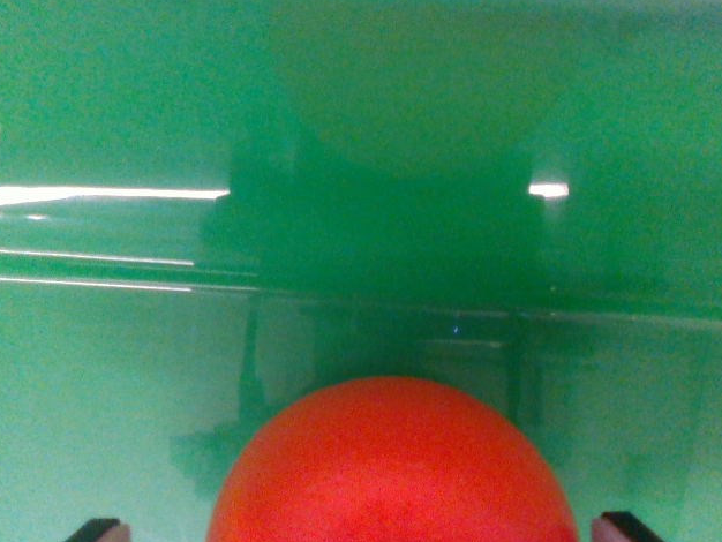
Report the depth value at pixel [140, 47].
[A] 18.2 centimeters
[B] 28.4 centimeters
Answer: [A]
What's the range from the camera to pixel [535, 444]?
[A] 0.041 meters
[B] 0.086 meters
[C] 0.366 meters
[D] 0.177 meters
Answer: [D]
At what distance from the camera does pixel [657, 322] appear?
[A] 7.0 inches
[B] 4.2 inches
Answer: [A]
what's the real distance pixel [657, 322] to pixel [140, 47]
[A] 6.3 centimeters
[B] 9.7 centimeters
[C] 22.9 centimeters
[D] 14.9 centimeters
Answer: [D]
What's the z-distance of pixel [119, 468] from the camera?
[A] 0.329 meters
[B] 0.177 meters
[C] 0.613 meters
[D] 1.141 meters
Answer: [B]
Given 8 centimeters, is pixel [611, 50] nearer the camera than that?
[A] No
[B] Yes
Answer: [A]
